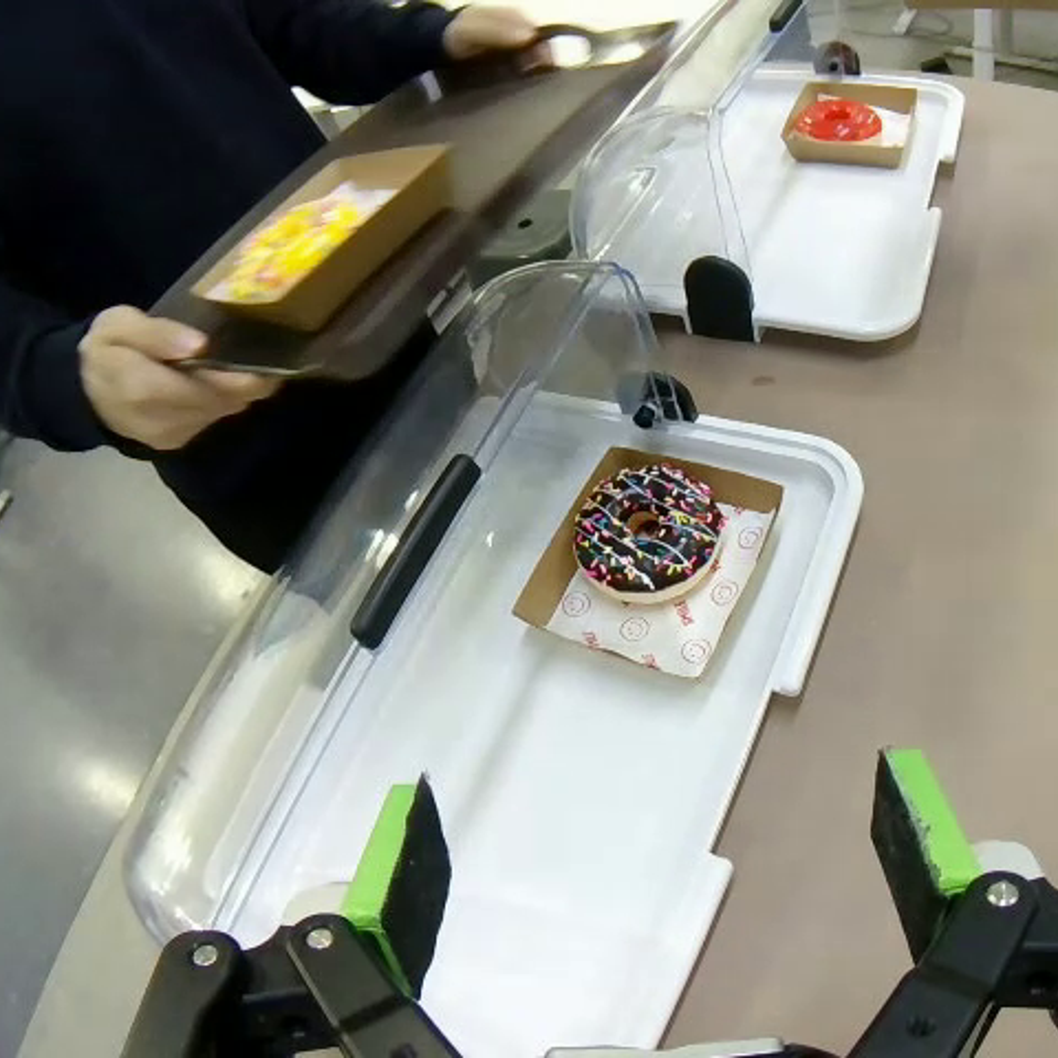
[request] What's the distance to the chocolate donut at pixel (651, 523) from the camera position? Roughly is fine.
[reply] 20 in
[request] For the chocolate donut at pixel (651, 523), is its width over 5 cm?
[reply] yes
